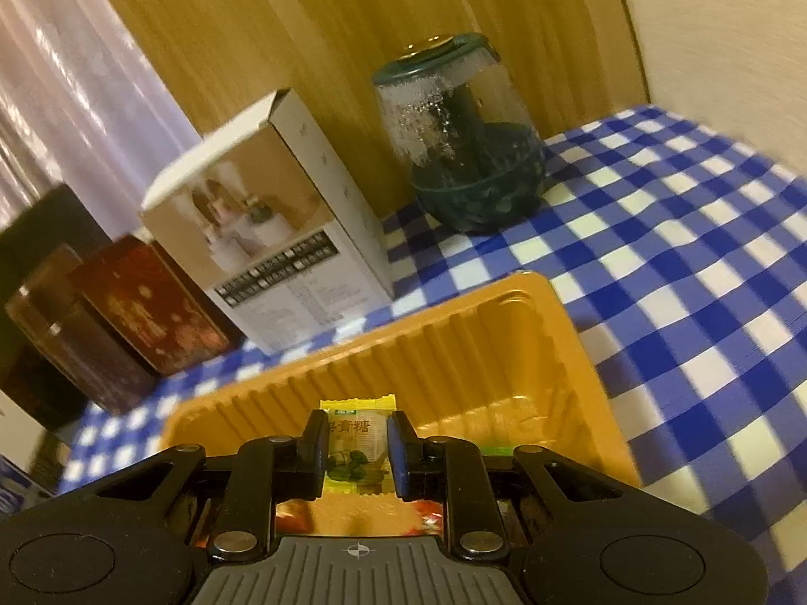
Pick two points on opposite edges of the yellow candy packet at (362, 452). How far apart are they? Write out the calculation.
Actual span ~ 2.9 cm
Opposite edges: (357, 398), (365, 485)
Apparent span = sqrt((365 - 357)**2 + (485 - 398)**2) = 87 px
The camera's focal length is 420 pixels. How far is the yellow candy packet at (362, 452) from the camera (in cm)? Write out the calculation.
Distance from the camera = focal length * actual span / apparent span = 420 * 2.9 / 87 = 14.0 cm
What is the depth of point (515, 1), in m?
0.32
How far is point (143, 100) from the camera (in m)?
1.05
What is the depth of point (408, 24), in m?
0.34
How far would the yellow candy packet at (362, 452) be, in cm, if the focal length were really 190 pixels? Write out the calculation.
Distance from the camera = focal length * actual span / apparent span = 190 * 2.9 / 87 = 6.3 cm
